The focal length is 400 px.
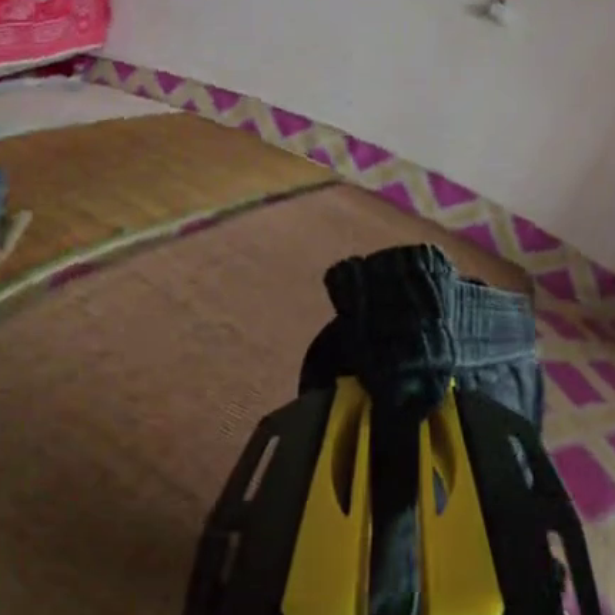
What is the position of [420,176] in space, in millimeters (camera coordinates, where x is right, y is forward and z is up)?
(501, 1808, 626)

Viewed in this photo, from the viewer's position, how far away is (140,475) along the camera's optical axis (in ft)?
1.672

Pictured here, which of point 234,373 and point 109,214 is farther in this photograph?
point 109,214

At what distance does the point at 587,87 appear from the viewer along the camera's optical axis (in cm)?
133.4

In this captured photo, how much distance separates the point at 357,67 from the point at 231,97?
2.319 ft

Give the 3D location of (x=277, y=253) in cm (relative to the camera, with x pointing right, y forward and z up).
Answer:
(-8.3, 110.7, 14.6)

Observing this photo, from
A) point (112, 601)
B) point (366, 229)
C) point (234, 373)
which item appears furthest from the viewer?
point (366, 229)

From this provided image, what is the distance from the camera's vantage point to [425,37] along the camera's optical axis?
1581 mm

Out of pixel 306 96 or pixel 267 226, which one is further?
pixel 306 96

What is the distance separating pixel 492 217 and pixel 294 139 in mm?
1053

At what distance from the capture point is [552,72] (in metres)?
1.384

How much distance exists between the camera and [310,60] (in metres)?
1.855

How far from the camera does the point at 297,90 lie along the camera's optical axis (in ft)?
6.341

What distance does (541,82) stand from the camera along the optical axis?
1.423 meters

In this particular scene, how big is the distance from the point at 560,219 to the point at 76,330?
1.833 m

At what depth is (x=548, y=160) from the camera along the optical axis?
152.6cm

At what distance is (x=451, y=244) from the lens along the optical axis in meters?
1.607

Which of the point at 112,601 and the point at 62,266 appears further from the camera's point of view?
the point at 62,266

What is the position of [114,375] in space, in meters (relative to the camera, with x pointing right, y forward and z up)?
(-0.322, 0.637, -0.101)

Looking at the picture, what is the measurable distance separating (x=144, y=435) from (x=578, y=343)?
138.8cm

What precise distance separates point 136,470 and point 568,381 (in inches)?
43.60

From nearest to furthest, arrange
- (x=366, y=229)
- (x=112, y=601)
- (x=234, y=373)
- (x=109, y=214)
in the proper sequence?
(x=112, y=601) < (x=234, y=373) < (x=109, y=214) < (x=366, y=229)

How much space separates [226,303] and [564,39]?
5.674ft
